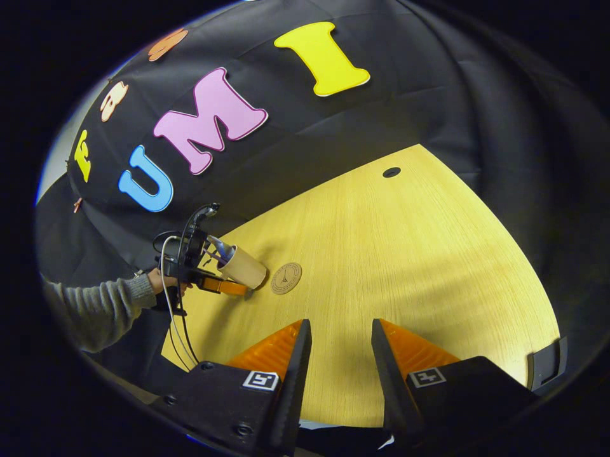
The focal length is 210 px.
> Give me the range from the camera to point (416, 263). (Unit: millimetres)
260 millimetres or so.
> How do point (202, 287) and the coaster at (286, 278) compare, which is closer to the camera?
Point (202, 287) sits closer.
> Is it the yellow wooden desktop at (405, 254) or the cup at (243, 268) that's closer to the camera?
The yellow wooden desktop is closer.
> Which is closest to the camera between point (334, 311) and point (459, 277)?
The nearer one is point (459, 277).
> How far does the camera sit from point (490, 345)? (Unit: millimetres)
107 millimetres, roughly.
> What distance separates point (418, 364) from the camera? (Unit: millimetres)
Roughly 70 millimetres from the viewpoint.
